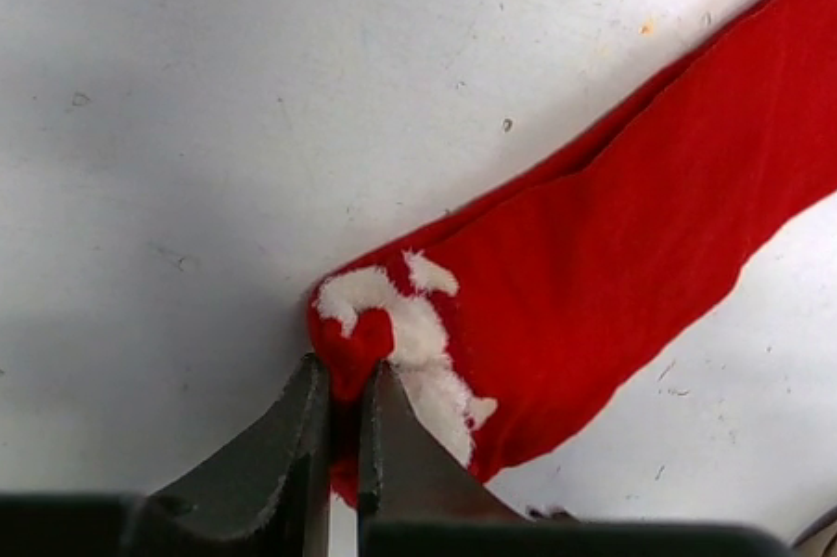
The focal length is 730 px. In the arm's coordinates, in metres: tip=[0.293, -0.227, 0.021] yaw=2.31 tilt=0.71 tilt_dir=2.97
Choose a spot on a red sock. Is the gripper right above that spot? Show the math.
Red sock: pixel (665, 227)
Where the gripper would land: (326, 347)
Offset right in the image ≈ 0.094 m
Offset up in the image ≈ 0.011 m
Image right, in the arm's axes = (cos(yaw), sin(yaw)) = (cos(2.31), sin(2.31)) = (-0.674, 0.739)
Image up, in the arm's axes = (-sin(yaw), cos(yaw)) = (-0.739, -0.674)
Move = offset right · image right + offset up · image up = 0.094 · (-0.674, 0.739) + 0.011 · (-0.739, -0.674) = (-0.071, 0.062) m
Goal = tip + move = (0.293, -0.227) + (-0.071, 0.062) = (0.222, -0.165) m
Length of the move = √((-0.071)² + 0.062²) = 0.094 m
Lined up (within 0.02 m)? 0.094 ≥ 0.02, so no
